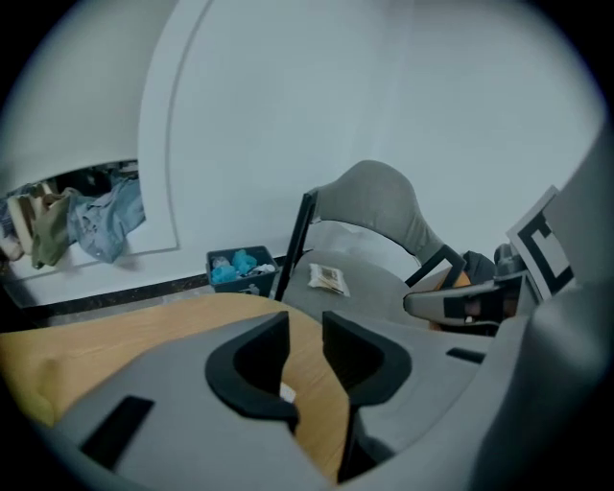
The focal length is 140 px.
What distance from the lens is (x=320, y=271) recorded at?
13.53 inches

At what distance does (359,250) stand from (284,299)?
80.4cm

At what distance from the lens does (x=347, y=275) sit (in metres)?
0.410

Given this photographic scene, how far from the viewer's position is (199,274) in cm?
62.3

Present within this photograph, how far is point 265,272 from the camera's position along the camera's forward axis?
0.553 metres

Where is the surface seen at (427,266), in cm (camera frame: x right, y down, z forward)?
(44.2, 8.8, 43.9)

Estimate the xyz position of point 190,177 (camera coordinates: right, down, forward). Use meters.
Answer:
(-0.412, -0.229, 0.409)

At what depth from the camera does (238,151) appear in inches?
18.42

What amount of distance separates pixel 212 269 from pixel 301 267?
351 mm

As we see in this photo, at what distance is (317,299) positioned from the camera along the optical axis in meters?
0.299

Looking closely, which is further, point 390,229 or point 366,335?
point 390,229

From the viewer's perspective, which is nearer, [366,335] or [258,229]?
[366,335]

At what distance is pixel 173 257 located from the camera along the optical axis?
50.0 centimetres

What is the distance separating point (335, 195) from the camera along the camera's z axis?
0.484 meters

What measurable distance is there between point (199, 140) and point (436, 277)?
124.0cm

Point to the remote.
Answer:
[286,392]

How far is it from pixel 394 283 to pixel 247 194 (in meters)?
0.680

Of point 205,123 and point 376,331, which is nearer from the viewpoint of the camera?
point 376,331
